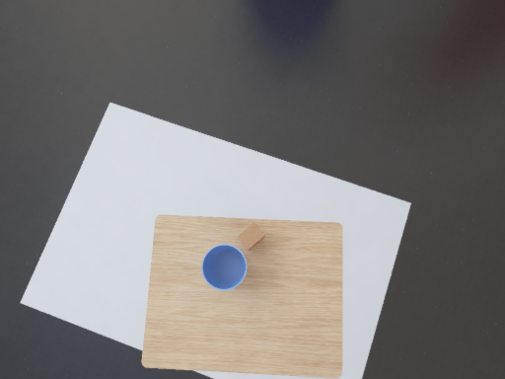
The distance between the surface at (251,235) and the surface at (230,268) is 15.8 centimeters.
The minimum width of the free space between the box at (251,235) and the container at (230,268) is 1.6 centimeters.
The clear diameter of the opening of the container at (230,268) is 10.2 centimeters.
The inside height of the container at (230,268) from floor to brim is 12.9 centimeters.
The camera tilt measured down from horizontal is 79°.
